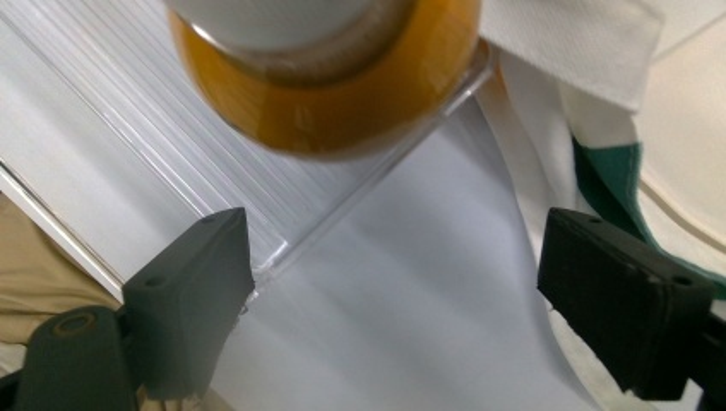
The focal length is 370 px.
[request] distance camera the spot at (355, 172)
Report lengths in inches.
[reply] Somewhere near 8.0 inches.
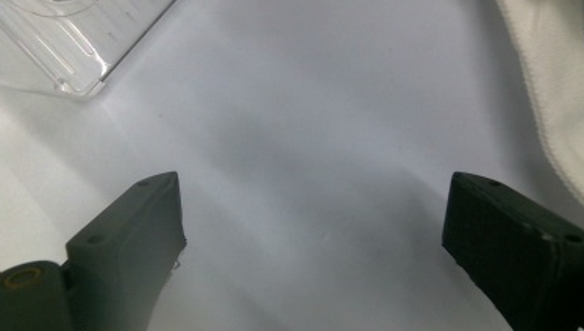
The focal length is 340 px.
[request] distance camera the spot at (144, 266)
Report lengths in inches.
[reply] Somewhere near 2.9 inches.
